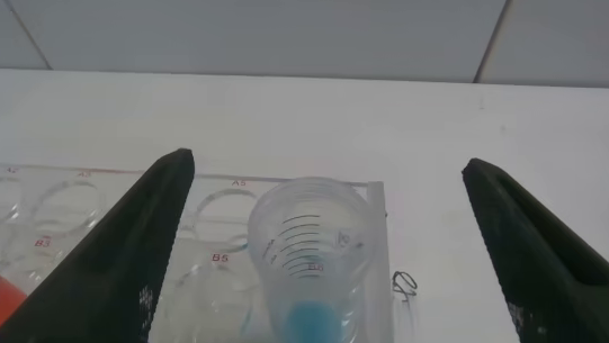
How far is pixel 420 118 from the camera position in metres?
0.30

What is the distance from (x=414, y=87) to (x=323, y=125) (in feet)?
0.31

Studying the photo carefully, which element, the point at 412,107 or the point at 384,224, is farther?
the point at 412,107

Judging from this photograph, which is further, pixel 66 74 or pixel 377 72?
pixel 66 74

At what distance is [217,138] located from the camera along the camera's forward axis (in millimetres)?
287

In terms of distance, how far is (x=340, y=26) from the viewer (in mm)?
297

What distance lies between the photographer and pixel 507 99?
0.31 m

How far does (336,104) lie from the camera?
0.31 m

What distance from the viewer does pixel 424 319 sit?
19.0cm

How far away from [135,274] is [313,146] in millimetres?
208

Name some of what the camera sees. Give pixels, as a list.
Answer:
- blue tube [312,273]

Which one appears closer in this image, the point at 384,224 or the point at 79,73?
the point at 384,224

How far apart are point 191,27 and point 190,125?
0.08m

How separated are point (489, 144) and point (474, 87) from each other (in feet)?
0.23

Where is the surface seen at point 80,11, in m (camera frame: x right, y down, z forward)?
(-0.189, -0.135, 0.306)

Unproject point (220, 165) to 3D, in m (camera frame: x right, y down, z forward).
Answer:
(-0.062, -0.004, 0.268)

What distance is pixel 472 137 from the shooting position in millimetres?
280

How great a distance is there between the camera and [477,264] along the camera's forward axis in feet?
0.69
